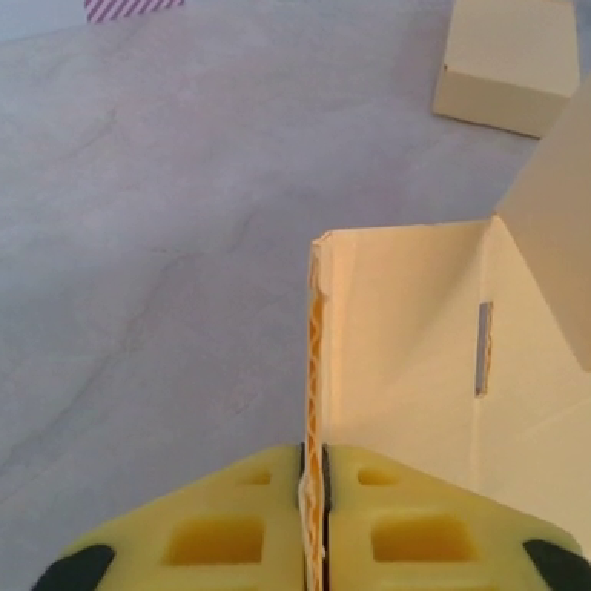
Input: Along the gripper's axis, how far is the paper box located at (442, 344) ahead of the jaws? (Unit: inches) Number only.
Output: 1.1
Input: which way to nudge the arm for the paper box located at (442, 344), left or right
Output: right
